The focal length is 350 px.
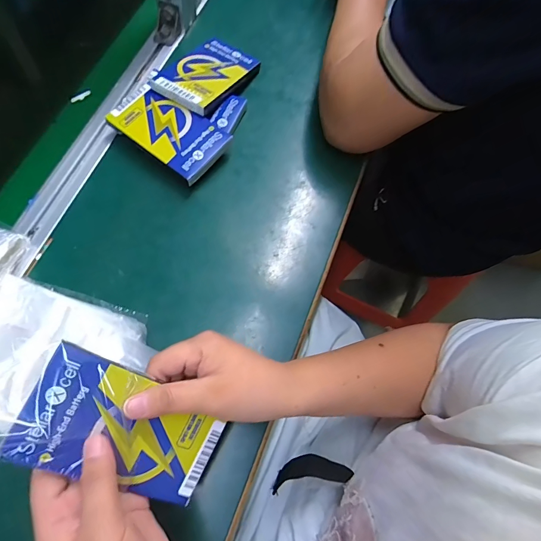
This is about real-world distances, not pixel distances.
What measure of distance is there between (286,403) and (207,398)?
0.196 feet

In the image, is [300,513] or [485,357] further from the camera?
[300,513]

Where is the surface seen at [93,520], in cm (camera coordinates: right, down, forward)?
(-10.2, 14.4, 18.2)

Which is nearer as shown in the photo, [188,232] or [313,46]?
[188,232]

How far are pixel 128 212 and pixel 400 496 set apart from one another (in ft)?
1.234

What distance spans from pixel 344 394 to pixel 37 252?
350 millimetres

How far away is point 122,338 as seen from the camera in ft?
1.055

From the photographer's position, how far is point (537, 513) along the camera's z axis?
0.161 m

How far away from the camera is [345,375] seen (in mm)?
282

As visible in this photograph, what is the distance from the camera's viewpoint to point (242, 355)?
253 mm

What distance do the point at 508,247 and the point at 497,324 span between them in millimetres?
291

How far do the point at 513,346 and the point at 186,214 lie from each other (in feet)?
1.068

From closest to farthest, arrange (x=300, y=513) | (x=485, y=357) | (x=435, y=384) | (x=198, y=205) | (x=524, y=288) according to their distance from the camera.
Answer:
(x=485, y=357) < (x=435, y=384) < (x=300, y=513) < (x=198, y=205) < (x=524, y=288)

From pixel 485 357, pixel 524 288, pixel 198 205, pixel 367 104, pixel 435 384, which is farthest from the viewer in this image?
pixel 524 288

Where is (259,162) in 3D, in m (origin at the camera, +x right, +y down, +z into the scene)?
(-0.015, -0.131, 0.443)

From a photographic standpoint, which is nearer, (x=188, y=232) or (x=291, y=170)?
(x=188, y=232)

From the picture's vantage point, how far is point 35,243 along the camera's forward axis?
1.225ft

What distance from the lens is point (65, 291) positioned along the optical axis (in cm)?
34.9

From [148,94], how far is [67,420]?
1.262ft

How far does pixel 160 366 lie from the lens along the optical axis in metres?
0.245

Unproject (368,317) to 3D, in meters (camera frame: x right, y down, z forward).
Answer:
(0.280, 0.138, 1.022)

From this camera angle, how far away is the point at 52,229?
38.6 cm

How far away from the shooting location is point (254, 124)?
46.2cm
